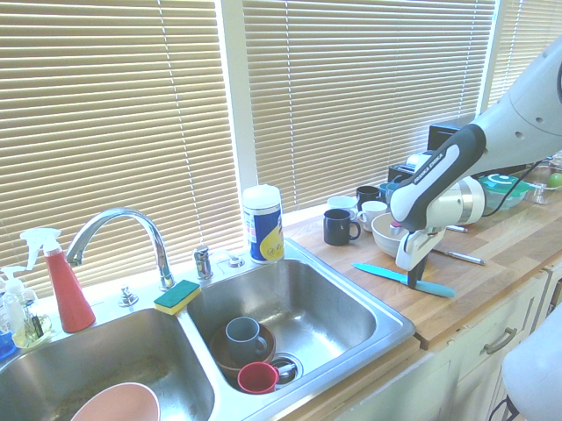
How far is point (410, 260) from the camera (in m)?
0.77
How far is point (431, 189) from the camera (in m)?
0.59
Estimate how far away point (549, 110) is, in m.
0.43
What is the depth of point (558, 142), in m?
0.46
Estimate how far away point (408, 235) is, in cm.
75.4
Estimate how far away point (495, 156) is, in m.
0.50
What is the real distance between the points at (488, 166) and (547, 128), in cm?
9.0
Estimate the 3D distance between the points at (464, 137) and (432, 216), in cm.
17.2
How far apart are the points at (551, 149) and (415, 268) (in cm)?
43.6
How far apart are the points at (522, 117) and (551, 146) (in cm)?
5.9
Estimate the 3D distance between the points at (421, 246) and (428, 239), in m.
0.04
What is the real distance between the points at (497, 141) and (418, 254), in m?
0.36
